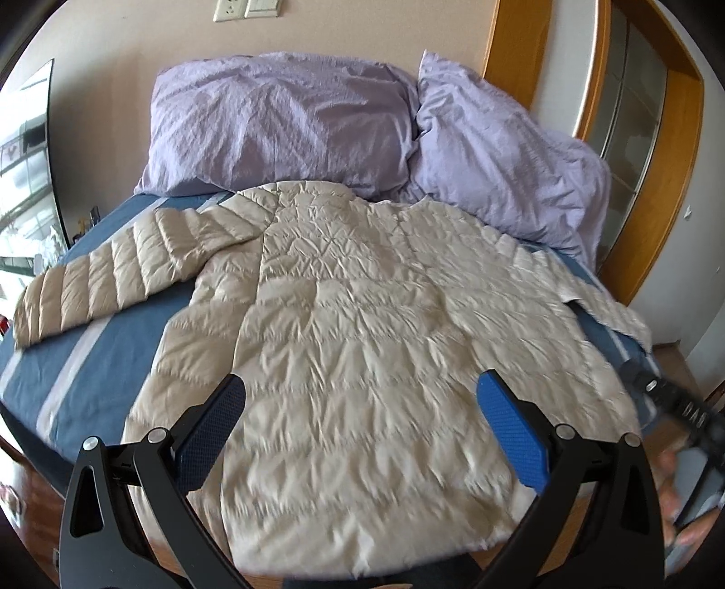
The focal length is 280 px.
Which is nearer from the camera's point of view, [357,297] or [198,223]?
[357,297]

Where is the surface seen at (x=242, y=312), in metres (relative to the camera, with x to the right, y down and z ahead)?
(-0.109, 0.017, 0.238)

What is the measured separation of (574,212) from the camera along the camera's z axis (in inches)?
21.38

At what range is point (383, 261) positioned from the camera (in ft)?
1.111

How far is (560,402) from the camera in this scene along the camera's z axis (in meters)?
0.215

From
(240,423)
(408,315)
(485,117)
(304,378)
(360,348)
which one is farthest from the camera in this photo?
(485,117)

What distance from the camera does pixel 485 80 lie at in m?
0.481

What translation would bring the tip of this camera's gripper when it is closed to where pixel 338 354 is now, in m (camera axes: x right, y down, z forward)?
(-0.018, 0.014, 0.090)

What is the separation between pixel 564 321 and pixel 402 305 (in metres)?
0.248

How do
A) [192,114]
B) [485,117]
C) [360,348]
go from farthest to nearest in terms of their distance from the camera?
[485,117] > [192,114] > [360,348]

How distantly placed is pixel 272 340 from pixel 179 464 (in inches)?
6.60

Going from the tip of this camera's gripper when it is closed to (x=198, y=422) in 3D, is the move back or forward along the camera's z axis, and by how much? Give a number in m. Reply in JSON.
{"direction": "back", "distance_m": 0.060}

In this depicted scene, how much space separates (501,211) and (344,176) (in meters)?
0.341

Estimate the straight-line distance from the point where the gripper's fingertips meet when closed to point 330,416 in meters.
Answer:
0.074

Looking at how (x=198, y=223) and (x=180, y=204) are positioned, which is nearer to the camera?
(x=198, y=223)

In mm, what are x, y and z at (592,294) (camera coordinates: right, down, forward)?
(477, 1, 432)

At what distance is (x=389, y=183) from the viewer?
0.543 m

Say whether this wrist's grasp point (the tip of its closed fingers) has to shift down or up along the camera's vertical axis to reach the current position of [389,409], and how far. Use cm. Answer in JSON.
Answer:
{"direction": "down", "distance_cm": 4.8}

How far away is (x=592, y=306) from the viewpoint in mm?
382

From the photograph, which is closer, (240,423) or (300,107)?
(240,423)

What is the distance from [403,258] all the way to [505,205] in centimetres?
33.1

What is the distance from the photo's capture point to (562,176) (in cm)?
50.8

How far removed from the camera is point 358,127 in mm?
472

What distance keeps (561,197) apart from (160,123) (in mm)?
947

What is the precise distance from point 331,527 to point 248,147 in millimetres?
547

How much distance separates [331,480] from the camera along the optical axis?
14.7cm

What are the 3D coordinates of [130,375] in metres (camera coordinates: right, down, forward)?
(-0.209, 0.074, 0.179)
